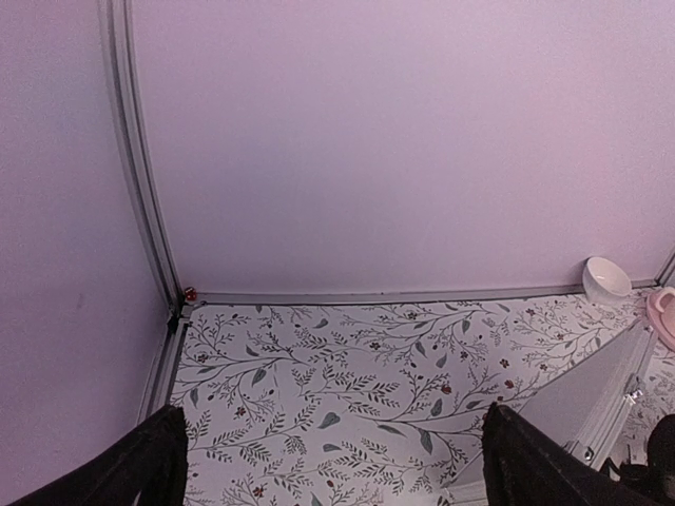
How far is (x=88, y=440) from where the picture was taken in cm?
30.5

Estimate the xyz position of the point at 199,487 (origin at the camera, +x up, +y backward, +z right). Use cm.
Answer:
(-28.5, -34.2, -16.0)

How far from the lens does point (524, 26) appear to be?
36.6 cm

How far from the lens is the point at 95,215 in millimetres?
361

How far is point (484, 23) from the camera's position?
0.367 metres

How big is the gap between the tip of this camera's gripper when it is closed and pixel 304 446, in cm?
36.6

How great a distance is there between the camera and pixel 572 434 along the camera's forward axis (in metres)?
0.194

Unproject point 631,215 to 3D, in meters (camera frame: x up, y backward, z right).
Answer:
(0.068, -0.572, 0.621)

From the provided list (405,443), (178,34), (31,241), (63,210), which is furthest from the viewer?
(405,443)

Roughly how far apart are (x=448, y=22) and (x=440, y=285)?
44.3cm

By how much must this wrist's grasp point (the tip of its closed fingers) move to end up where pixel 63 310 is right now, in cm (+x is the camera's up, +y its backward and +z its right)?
(-1.3, -20.2, -28.0)

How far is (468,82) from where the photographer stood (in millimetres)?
418

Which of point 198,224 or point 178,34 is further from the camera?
point 198,224

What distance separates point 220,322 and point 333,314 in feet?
0.604

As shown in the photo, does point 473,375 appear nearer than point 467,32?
No

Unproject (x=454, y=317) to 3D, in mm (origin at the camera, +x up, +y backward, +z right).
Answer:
(-120, -586, 206)

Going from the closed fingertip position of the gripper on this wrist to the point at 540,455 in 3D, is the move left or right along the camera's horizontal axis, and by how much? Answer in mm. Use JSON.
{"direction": "right", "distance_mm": 46}

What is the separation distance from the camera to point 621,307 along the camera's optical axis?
610 millimetres

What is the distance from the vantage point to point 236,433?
0.405m

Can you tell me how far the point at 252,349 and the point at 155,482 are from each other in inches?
17.84

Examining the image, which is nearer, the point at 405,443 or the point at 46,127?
the point at 46,127

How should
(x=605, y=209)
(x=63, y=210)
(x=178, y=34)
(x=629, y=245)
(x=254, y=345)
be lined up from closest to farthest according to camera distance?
(x=63, y=210) < (x=178, y=34) < (x=254, y=345) < (x=605, y=209) < (x=629, y=245)

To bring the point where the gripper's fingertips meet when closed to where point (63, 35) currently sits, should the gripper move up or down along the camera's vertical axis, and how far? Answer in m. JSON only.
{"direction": "up", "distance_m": 0.262}

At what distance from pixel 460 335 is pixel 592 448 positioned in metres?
0.381

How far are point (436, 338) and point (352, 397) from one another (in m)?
0.174

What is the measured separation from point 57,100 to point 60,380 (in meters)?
0.280

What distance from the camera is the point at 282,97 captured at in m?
0.420
